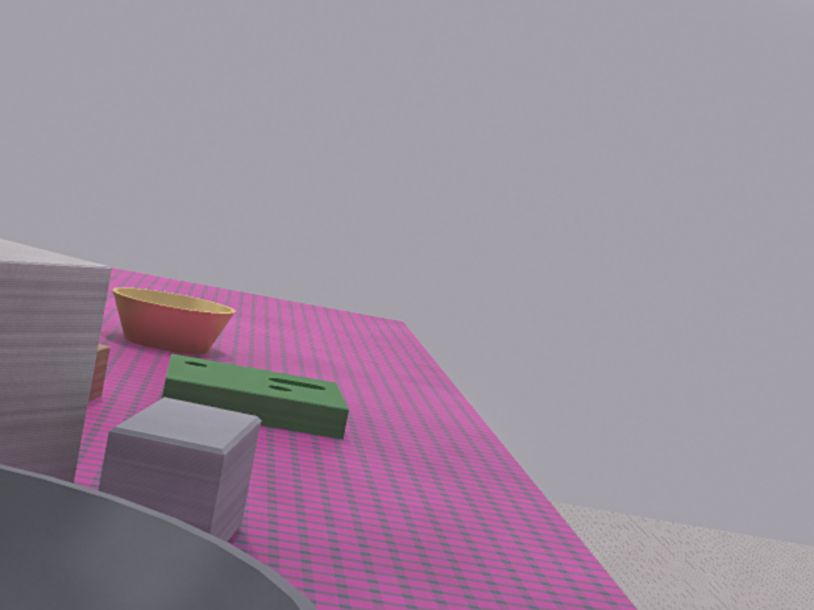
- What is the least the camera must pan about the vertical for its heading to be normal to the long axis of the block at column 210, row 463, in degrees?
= 86
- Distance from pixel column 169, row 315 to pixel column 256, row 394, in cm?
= 15.4
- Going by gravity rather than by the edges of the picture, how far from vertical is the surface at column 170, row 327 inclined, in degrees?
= 24
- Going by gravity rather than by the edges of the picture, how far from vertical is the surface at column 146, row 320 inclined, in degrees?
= 24
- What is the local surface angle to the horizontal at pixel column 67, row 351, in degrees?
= 90
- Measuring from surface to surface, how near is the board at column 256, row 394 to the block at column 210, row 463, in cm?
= 15.7
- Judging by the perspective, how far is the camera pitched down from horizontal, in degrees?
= 5
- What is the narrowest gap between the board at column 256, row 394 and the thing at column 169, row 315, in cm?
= 8.2
